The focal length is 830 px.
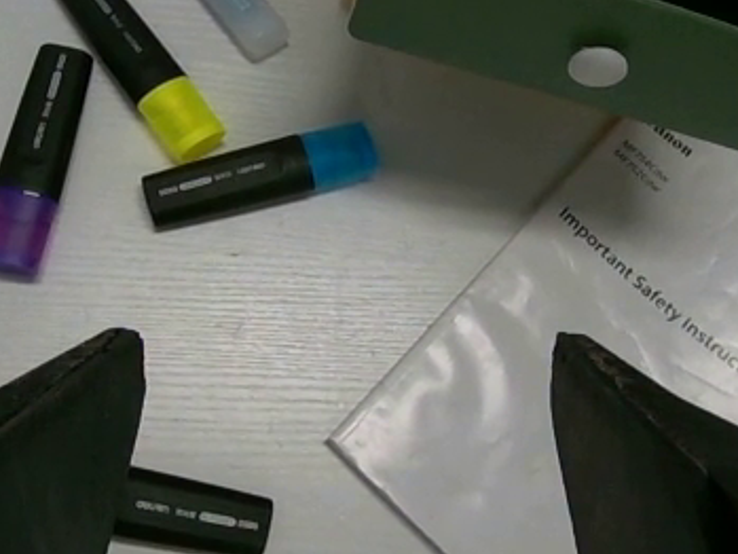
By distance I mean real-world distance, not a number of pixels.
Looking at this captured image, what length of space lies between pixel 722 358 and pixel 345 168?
20.2 centimetres

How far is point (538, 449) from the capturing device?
0.372 metres

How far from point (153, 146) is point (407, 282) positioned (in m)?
0.131

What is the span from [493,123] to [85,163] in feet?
0.649

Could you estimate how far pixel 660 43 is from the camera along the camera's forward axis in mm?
292

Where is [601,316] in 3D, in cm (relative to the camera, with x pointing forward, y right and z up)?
(39.7, 11.1, -1.9)

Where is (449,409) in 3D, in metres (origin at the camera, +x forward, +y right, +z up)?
(0.370, 0.036, -0.058)

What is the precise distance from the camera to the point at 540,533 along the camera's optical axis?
1.184ft

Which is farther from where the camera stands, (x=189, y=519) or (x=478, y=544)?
(x=478, y=544)

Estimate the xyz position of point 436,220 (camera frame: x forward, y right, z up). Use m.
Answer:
(0.397, 0.032, 0.027)

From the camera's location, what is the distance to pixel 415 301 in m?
0.384

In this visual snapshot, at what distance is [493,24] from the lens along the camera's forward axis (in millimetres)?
298

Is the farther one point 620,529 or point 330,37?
point 330,37

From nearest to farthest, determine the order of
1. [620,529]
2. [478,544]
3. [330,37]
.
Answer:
[620,529], [478,544], [330,37]

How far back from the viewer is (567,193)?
1.356 feet

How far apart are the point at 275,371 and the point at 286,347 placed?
0.011m

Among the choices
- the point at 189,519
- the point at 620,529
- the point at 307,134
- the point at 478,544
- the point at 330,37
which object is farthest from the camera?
the point at 330,37

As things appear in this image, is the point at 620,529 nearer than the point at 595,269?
Yes

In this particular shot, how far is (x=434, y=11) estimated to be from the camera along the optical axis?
29.7 cm

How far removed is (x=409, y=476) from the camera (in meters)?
0.358

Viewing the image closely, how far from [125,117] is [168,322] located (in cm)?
9.8

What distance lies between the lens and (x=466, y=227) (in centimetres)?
40.0

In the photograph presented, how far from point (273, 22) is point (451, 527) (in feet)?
0.813
